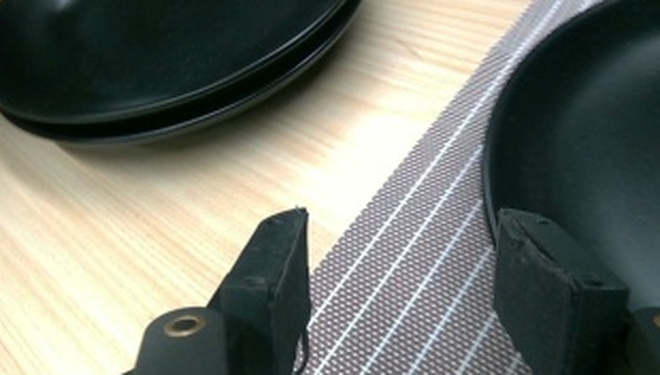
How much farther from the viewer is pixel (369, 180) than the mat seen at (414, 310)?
1.5 inches.
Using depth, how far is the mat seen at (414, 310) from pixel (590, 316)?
3.6 inches.
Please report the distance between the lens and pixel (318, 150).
8.3 inches.
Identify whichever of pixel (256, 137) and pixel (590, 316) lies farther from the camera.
Pixel (256, 137).
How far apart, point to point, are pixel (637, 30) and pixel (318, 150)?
5.6 inches.
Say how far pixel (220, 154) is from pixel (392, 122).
3.2 inches.
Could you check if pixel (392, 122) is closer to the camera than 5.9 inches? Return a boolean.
False
